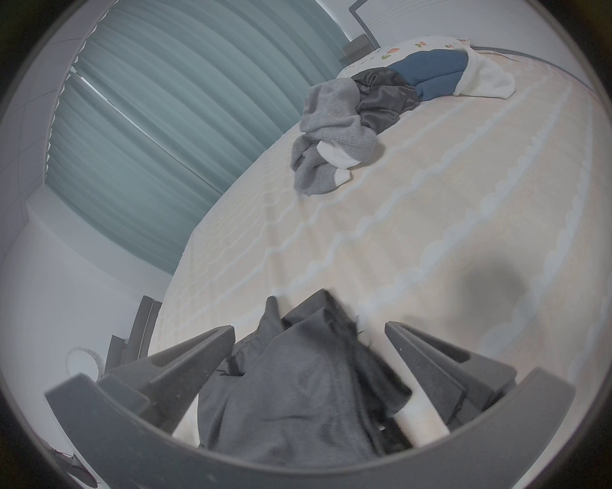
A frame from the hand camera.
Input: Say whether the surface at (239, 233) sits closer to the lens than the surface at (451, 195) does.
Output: No
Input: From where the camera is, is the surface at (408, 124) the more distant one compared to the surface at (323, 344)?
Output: Yes
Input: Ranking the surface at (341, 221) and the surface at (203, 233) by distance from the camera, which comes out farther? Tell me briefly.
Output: It would be the surface at (203, 233).
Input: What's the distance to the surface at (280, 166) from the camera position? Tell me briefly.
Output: 0.496 metres or so.
